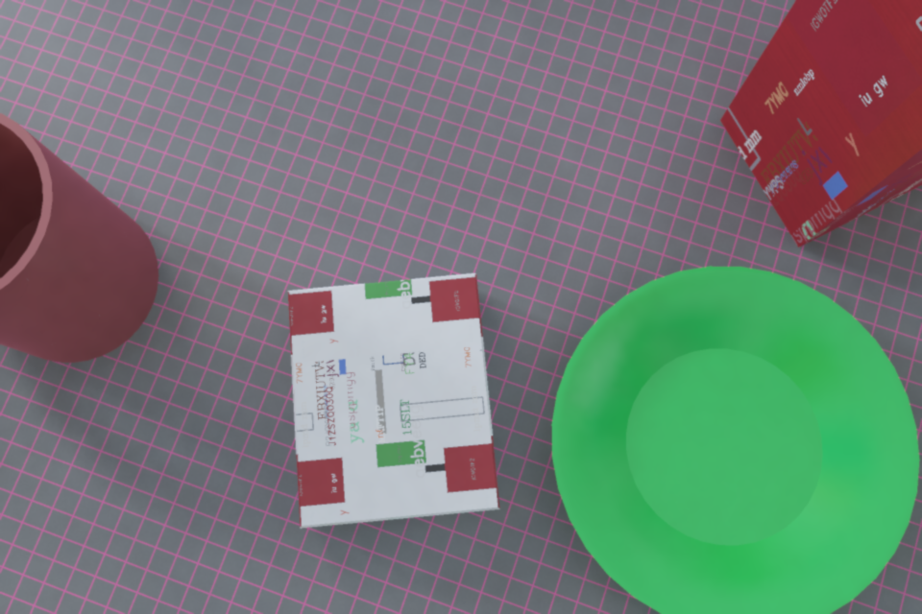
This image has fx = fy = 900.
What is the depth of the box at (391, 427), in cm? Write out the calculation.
Physical span ≈ 9.2 cm
Opposite edges: (377, 282), (400, 518)
Span in the image = √((400 - 377)² + (518 - 282)²) = 237 px
Distance from the camera = focal length · physical span / span in the image = 900 · 9.2 / 237 = 34.9 cm
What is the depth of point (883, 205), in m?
0.390
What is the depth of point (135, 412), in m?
0.376
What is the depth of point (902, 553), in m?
0.359
